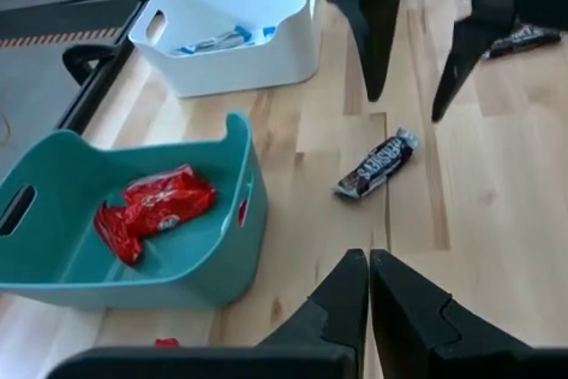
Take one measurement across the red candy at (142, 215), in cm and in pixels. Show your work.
True span ~ 9.4 cm
Endpoints: (105, 243), (196, 176)
Span in the image = sqrt((196 - 105)**2 + (243 - 176)**2) = 113 px
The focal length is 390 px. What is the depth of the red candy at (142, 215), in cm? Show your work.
Distance from the camera = focal length * true span / span in the image = 390 * 9.4 / 113 = 32.4 cm
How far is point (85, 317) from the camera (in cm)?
30.9
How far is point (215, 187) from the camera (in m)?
0.353
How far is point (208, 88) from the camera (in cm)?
44.2
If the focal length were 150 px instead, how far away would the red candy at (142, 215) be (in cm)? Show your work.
Distance from the camera = focal length * true span / span in the image = 150 * 9.4 / 113 = 12.5 cm
